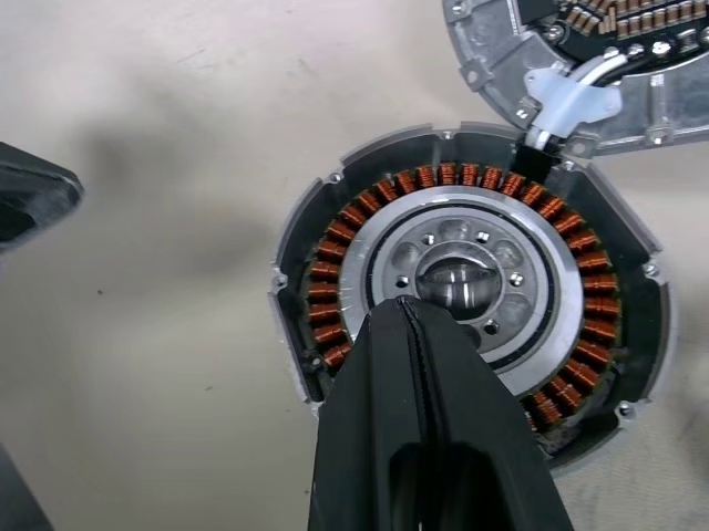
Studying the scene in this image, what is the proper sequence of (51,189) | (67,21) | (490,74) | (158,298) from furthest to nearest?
(67,21)
(158,298)
(490,74)
(51,189)

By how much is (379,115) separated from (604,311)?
0.335 ft

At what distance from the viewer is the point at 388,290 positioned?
108mm

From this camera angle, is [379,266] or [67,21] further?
[67,21]

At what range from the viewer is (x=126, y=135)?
0.571 ft

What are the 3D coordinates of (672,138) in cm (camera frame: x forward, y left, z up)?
(10.1, -7.5, 3.0)

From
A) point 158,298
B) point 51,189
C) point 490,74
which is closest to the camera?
point 51,189

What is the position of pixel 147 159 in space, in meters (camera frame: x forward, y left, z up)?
(0.167, 0.077, 0.041)

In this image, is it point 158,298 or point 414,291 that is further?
point 158,298

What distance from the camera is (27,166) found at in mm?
93

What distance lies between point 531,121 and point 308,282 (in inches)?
2.84

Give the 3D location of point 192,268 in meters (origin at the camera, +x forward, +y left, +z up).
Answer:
(0.145, 0.052, -0.001)

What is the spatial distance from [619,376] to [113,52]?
0.754 ft

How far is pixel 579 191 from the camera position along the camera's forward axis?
0.373 ft

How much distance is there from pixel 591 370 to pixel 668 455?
0.036m

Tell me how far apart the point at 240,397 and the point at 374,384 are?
70 mm

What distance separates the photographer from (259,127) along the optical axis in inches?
6.58

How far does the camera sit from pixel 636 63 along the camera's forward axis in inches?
3.95

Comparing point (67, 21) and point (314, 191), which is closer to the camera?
point (314, 191)

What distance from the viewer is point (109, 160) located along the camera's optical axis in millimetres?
170

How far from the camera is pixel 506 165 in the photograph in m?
0.124

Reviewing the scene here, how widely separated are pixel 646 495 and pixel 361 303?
0.272 feet

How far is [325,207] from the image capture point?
12.1cm
